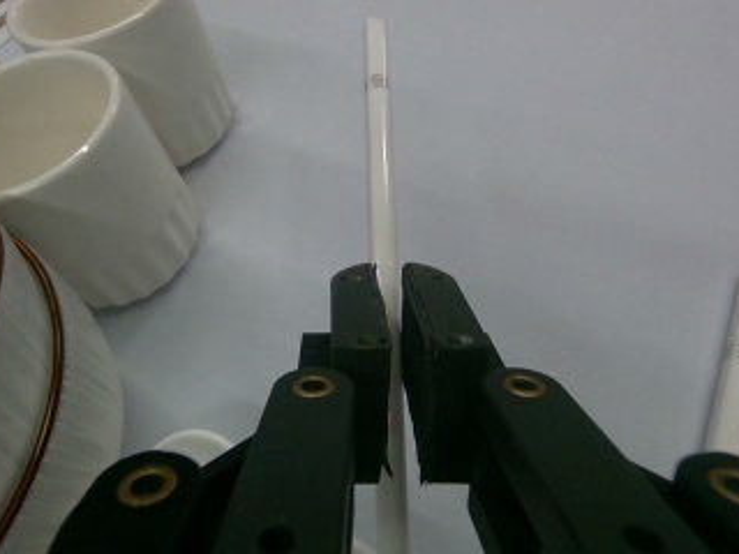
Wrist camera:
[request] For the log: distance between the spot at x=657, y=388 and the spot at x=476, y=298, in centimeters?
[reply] 6.0
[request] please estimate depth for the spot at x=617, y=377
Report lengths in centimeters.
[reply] 15.8
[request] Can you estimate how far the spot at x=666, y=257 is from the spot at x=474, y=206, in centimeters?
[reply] 6.7
